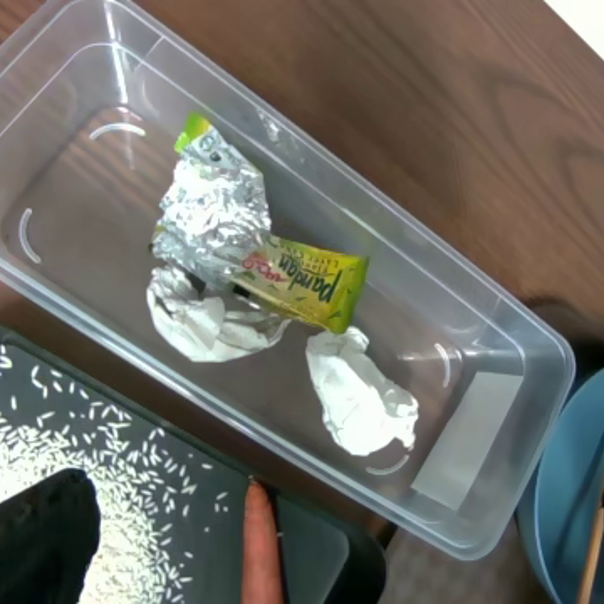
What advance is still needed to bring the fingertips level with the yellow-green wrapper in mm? 223 mm
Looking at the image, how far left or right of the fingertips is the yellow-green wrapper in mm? 31 mm to the left
